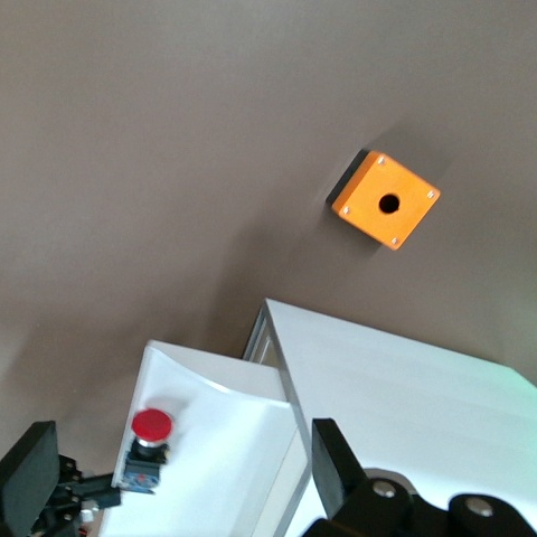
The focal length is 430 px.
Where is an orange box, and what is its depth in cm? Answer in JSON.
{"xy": [385, 200], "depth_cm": 44.7}
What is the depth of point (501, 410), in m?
0.432
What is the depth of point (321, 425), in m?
0.140
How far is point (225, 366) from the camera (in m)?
0.381
